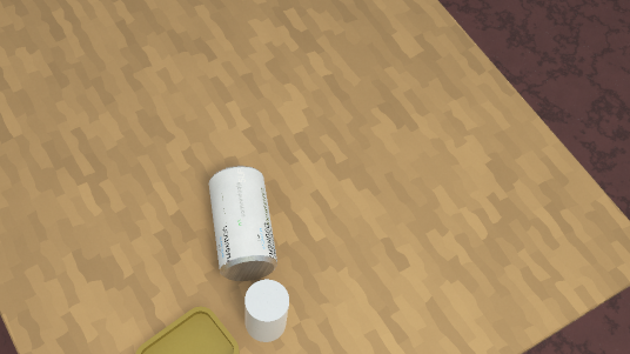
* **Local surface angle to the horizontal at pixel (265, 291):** 0 degrees
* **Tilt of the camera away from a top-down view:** 30 degrees
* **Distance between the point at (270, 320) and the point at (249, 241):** 0.096 m
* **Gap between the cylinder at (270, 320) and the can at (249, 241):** 0.028 m
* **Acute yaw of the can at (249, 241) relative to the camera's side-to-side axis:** 80 degrees
